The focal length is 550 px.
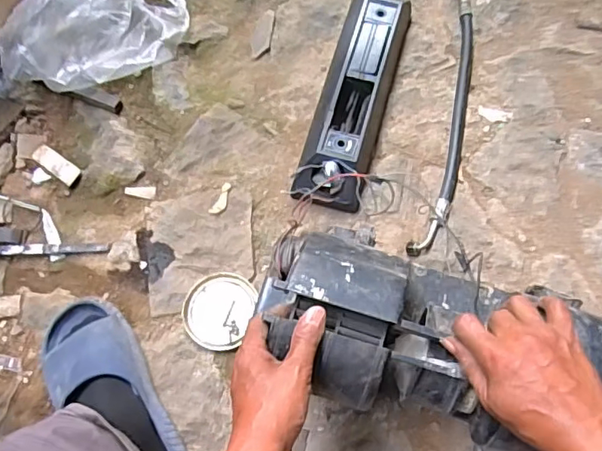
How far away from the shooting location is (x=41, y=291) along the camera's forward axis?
2.597 feet

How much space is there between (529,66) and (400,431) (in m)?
0.642

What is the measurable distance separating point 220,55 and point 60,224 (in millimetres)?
367

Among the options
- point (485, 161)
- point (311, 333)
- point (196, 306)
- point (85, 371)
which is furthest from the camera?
point (485, 161)

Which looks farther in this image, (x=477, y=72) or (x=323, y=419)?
(x=477, y=72)

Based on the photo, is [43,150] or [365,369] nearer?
[365,369]

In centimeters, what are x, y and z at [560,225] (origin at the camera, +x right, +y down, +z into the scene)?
(40.3, 0.0, 82.1)

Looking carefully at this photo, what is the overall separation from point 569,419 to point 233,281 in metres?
0.497

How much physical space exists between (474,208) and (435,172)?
8.2 centimetres

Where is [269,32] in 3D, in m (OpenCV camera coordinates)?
(-0.050, -0.317, 0.935)

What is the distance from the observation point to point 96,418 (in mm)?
575

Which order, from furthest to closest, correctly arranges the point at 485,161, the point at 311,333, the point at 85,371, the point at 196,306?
1. the point at 485,161
2. the point at 196,306
3. the point at 85,371
4. the point at 311,333

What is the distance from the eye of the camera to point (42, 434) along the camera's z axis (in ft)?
1.759

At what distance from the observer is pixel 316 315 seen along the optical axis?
1.515ft

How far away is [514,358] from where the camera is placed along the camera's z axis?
0.401m

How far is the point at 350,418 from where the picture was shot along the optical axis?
0.715 metres

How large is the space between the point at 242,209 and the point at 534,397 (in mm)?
523

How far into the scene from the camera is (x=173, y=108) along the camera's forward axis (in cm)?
88.2

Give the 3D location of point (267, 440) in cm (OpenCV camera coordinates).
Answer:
(-2.5, 15.9, 39.7)

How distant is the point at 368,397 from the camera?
47.2cm

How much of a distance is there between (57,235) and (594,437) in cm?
73.2

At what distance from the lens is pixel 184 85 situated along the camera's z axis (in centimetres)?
89.8

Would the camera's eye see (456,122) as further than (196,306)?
Yes
